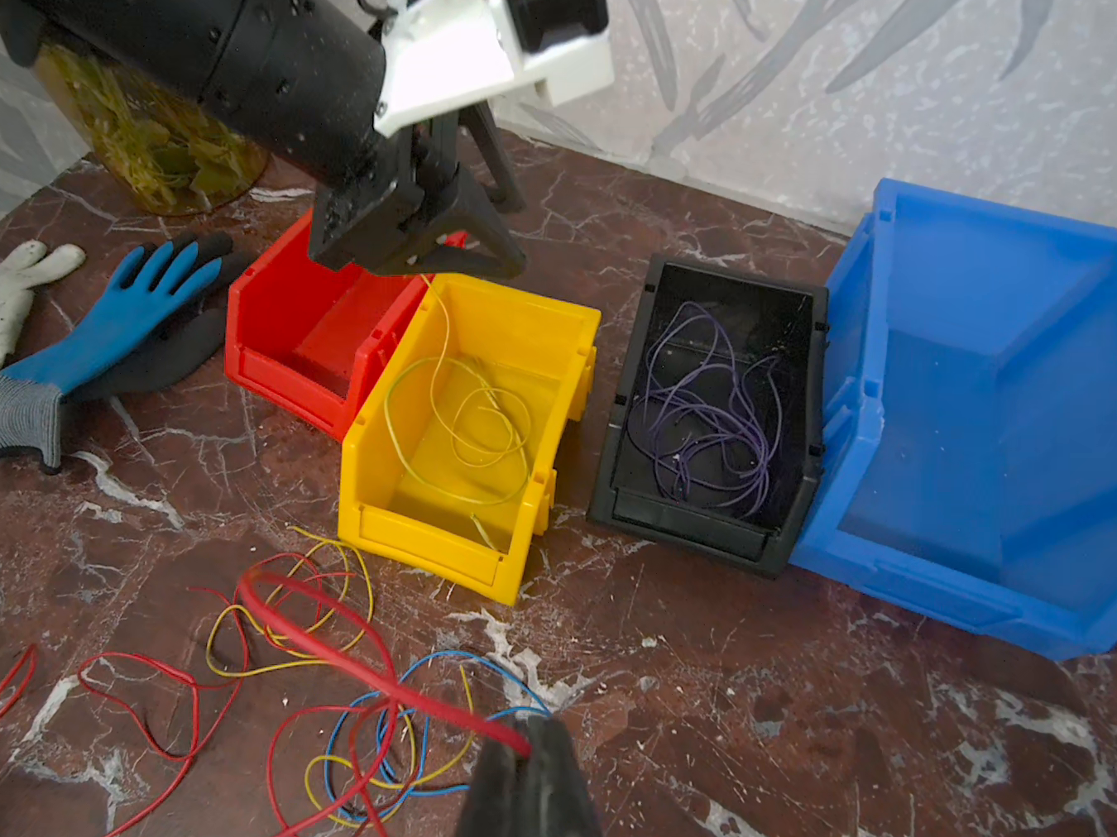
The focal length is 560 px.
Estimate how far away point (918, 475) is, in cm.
39.4
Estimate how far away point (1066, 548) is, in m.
0.32
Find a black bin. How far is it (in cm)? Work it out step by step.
Location: (769, 313)
Opposite edges: (691, 547), (754, 275)
Apparent span = √((754 − 691)² + (547 − 275)²) = 279 px
Physical span ≈ 18.1 cm
Distance from the camera = focal length × physical span / apparent span = 560 × 18.1 / 279 = 36.3 cm
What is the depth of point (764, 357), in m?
0.43
